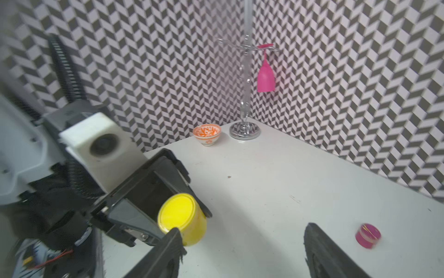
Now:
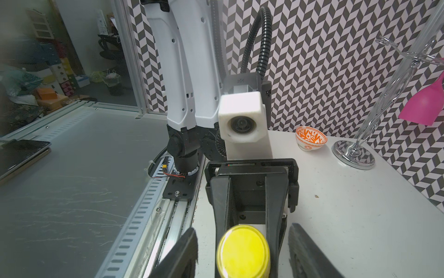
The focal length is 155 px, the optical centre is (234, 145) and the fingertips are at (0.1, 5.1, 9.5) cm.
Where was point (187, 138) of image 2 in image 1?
[39, 203]
